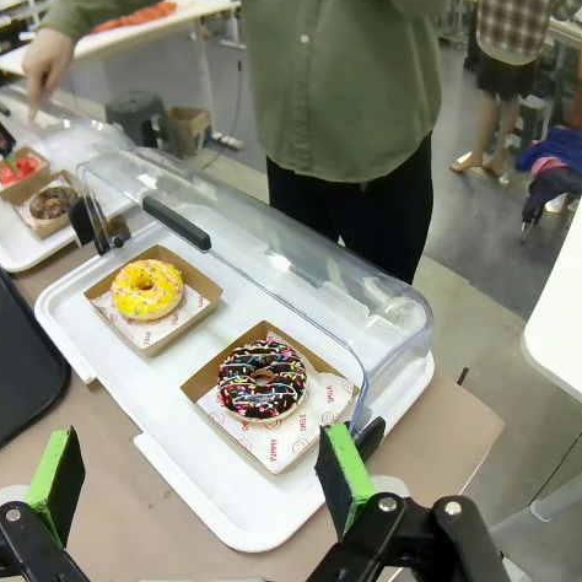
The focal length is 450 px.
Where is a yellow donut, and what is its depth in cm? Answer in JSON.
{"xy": [146, 287], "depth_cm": 58.0}
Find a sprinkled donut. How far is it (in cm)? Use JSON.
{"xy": [269, 360], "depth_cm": 46.3}
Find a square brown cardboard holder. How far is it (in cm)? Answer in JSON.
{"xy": [193, 275], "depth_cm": 59.0}
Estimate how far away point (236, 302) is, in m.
0.574
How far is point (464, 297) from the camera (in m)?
1.606
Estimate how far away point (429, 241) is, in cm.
188.3
